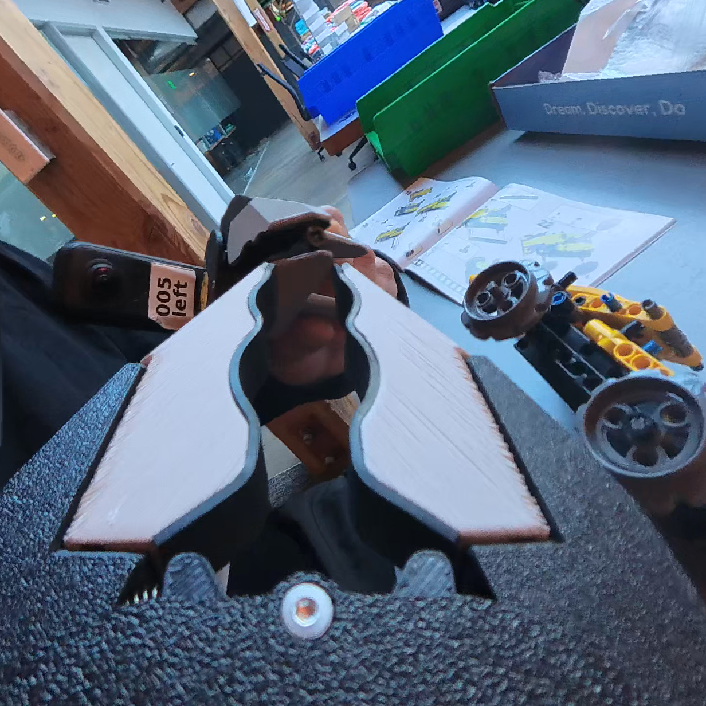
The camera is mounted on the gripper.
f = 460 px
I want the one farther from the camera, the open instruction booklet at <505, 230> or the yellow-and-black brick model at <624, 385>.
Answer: open instruction booklet
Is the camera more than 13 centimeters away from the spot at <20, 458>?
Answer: Yep
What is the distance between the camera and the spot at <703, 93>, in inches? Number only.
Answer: 12.4
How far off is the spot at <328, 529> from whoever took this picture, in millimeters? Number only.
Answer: 402
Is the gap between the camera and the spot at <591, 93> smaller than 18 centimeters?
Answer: Nope
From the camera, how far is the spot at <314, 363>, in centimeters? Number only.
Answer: 25.8
